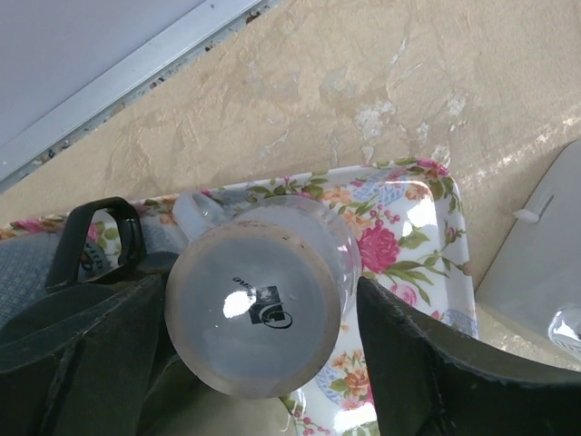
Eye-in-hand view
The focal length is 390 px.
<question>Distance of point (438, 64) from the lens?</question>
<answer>About 21.6 cm.</answer>
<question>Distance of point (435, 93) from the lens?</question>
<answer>About 21.7 cm.</answer>
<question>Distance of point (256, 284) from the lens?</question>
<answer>About 14.6 cm.</answer>
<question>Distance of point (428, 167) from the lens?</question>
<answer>About 20.7 cm.</answer>
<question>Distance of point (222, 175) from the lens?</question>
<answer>About 24.1 cm.</answer>
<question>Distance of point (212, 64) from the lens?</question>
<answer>About 23.6 cm.</answer>
